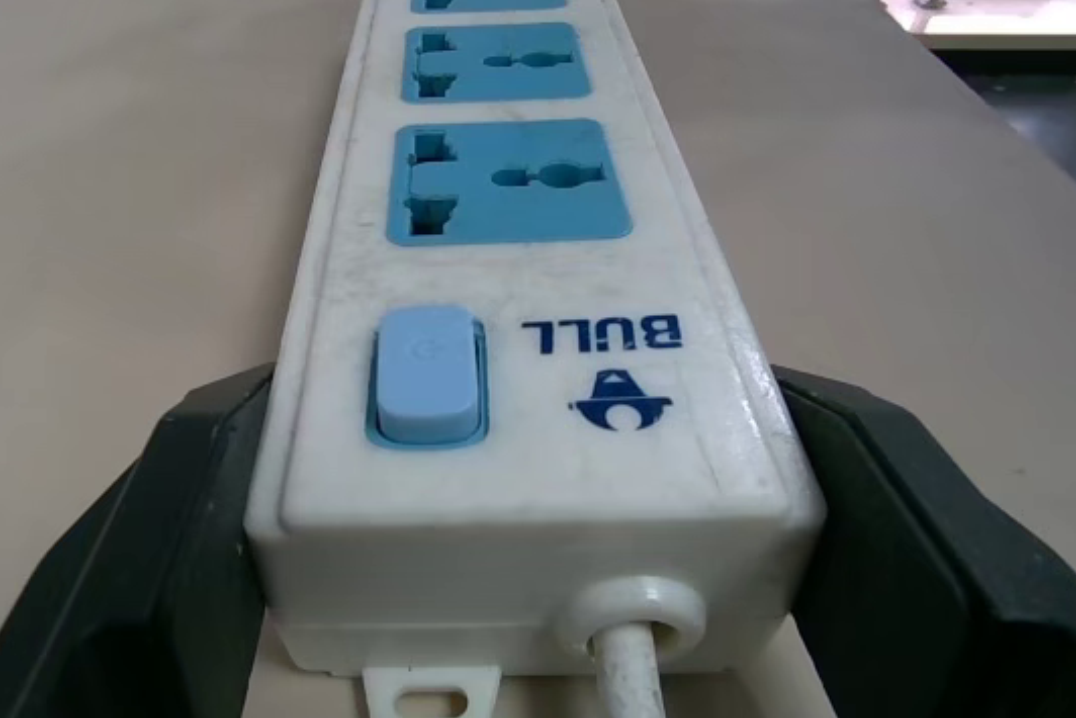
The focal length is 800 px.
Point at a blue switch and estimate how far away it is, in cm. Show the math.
Pixel: (427, 342)
Edges: (375, 376), (480, 376)
Apparent size = 480 − 375 = 105 px
True size ≈ 1.1 cm
Depth = focal length × true size / apparent size = 800 × 1.1 / 105 = 8.4 cm
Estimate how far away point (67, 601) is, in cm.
6.1
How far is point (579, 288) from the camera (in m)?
0.098
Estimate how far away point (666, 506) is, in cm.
7.5
